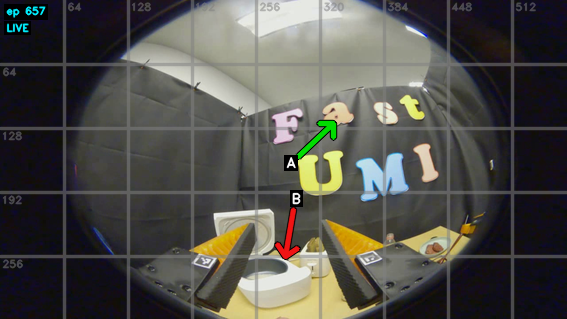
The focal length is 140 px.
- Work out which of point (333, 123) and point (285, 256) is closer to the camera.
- point (285, 256)
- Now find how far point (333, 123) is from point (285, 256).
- about 115.4 centimeters
